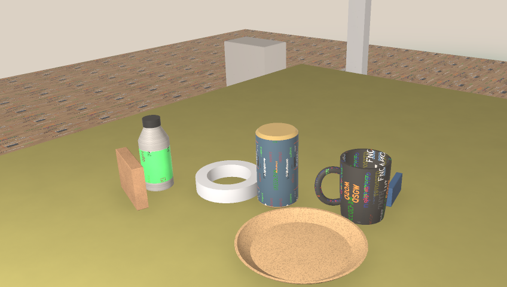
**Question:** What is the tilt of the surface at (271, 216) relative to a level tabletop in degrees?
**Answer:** 41

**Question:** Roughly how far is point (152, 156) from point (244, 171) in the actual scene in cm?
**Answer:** 16.3

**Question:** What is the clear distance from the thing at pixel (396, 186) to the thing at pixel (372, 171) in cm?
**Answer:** 1.0

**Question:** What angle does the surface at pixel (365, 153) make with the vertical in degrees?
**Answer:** 0

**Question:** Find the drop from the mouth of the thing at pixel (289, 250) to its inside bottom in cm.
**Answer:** 1.4

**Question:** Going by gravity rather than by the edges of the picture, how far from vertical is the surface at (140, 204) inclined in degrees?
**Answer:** 1

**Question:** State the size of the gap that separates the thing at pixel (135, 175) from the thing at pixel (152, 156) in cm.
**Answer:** 1.5

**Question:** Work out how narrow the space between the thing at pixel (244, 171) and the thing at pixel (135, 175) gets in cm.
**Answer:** 8.5

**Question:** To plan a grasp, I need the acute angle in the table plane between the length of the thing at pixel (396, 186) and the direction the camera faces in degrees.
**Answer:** 30

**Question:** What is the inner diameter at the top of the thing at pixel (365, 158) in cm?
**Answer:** 6.5

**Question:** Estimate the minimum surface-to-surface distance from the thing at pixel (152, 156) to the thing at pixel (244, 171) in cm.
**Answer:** 4.3

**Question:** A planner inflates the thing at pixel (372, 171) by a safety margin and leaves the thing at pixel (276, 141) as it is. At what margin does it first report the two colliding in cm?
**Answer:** 4.0

